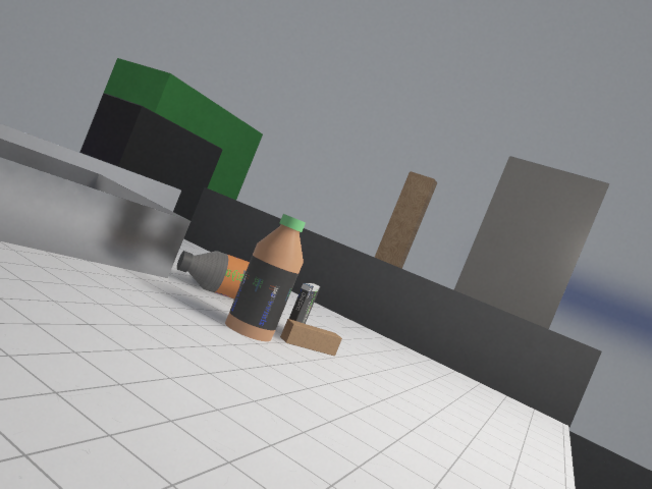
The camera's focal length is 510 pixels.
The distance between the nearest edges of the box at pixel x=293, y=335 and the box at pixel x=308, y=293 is 0.5 centimeters.
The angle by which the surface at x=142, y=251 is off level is 90 deg.
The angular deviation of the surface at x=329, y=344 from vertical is 0 deg.
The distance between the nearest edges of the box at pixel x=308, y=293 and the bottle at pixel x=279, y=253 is 3.3 centimeters.
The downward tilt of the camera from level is 1 deg.
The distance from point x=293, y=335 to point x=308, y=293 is 6.2 centimeters.
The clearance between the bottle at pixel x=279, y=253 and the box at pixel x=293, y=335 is 2.0 centimeters.
